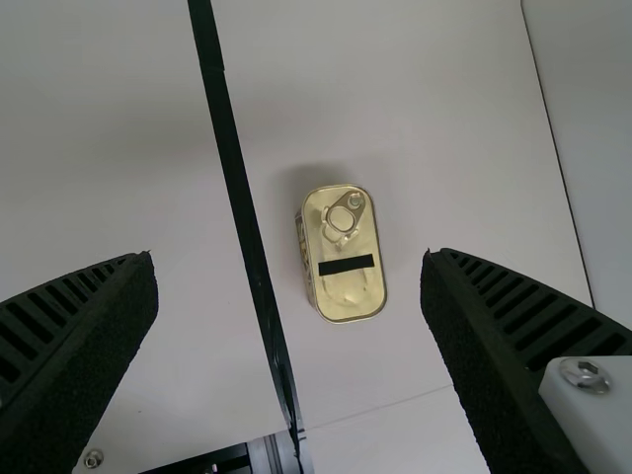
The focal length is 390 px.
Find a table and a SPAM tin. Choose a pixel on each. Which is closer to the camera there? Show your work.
Table: pixel (444, 118), depth ~ 36.3 cm
SPAM tin: pixel (346, 261), depth ~ 28.9 cm
Compare the depths: 28.9 < 36.3
Answer: SPAM tin
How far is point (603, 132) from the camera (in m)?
0.34
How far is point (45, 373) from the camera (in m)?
0.07
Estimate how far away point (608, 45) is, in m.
0.32
